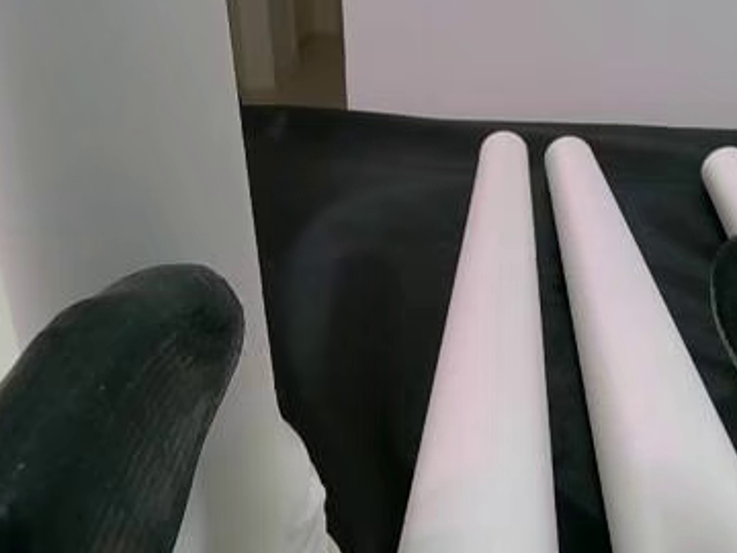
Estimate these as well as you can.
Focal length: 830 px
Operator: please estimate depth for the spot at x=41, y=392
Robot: approx. 2.7 in
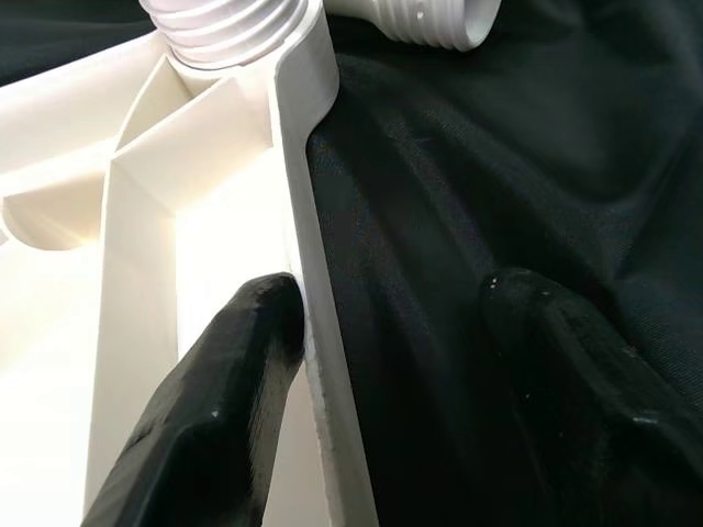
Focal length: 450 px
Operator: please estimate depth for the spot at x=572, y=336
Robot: approx. 2.6 in
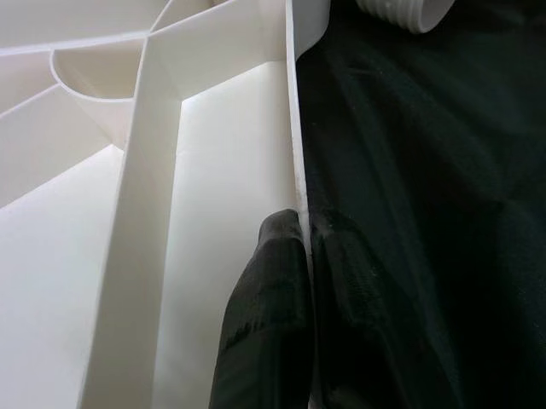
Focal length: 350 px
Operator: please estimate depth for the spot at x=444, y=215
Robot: approx. 6.2 in
